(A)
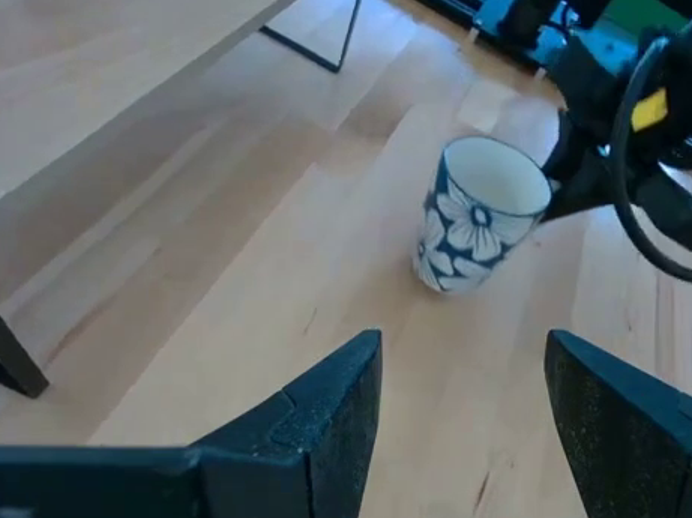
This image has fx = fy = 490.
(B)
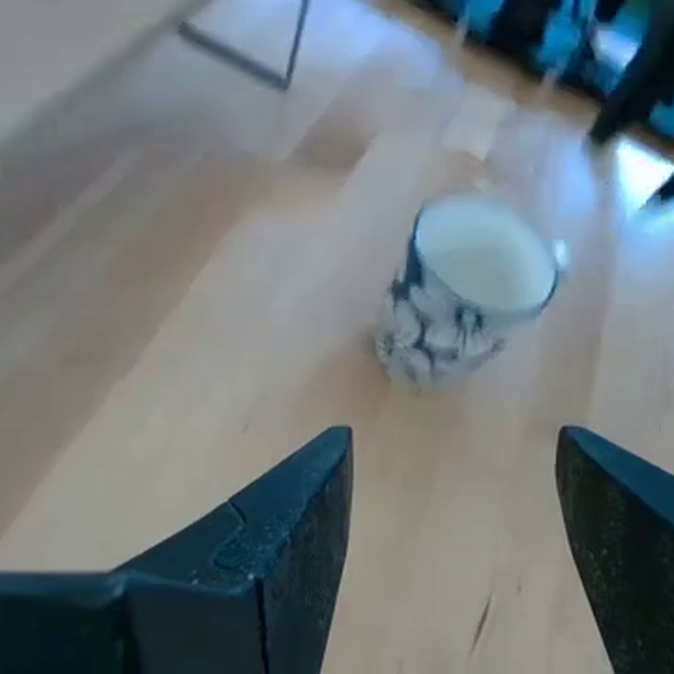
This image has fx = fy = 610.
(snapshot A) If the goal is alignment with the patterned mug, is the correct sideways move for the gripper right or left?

right

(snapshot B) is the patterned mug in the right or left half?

right

